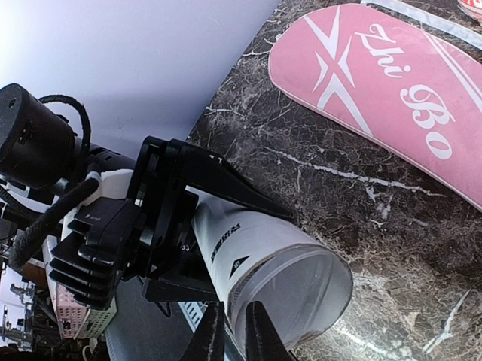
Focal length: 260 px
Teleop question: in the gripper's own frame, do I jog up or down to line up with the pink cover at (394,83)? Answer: up
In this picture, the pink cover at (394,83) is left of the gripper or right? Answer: right
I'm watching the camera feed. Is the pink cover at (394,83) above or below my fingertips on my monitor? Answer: above
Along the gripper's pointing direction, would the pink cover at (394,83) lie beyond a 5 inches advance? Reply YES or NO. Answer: YES
